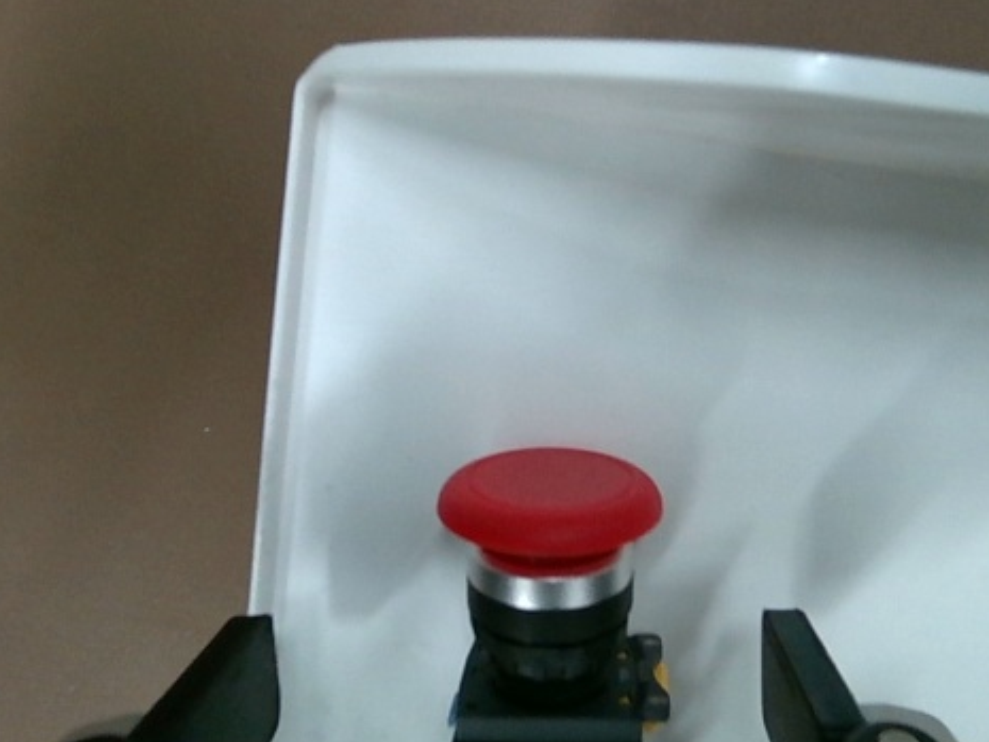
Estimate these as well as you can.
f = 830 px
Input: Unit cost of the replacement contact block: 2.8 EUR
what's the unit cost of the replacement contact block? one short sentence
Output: The replacement contact block costs 2.8 EUR per unit.
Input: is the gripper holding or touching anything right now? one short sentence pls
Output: No, the jaws are open and not holding anything.
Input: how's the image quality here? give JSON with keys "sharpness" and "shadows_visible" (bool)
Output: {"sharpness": "slightly soft", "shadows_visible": true}
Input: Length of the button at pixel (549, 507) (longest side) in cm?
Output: approx. 4 centimeters
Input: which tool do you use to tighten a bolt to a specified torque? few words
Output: A torque wrench
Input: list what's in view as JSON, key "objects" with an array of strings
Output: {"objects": ["red mushroom-head push button", "white tray", "brown surface", "black gripper fingers"]}
